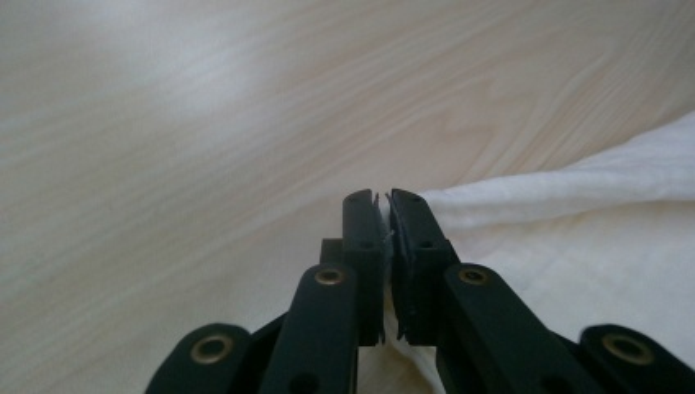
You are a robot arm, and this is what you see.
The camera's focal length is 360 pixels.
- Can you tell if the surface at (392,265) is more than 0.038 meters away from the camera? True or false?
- true
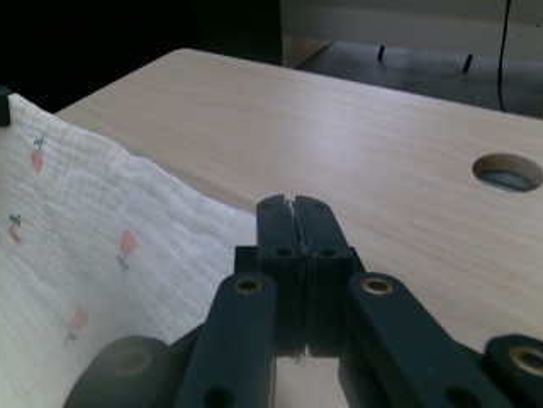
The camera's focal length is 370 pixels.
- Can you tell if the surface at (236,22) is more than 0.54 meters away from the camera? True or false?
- true
